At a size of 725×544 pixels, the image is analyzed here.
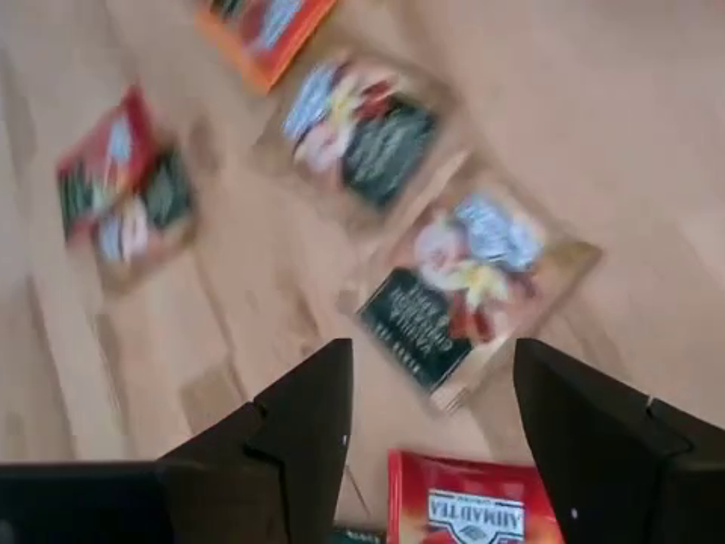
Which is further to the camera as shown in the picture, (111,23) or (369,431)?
(111,23)

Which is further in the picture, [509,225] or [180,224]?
[180,224]

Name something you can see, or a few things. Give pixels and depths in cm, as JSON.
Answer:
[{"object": "brownish sachet", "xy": [470, 295], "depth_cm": 17.1}, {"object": "red sachet", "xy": [465, 511], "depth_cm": 16.0}]

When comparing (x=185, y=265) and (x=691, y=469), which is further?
(x=185, y=265)

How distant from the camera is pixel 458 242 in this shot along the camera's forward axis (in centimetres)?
17.6

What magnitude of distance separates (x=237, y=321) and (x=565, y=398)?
0.174 metres

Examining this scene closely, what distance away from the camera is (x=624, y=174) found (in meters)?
0.150

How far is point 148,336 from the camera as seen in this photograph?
0.257 meters

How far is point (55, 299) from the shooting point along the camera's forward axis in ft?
0.992

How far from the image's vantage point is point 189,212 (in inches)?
9.79

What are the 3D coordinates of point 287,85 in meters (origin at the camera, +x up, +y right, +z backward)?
(0.085, -0.034, -0.225)

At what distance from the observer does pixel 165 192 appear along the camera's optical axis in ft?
0.841

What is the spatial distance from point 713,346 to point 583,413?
91mm

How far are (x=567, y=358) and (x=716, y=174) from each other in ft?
0.308

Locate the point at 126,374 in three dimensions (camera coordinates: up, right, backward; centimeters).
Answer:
(-5.3, -12.3, -26.3)

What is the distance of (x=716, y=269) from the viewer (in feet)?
0.442

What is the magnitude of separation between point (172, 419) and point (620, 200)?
0.218 metres

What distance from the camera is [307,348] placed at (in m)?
0.206
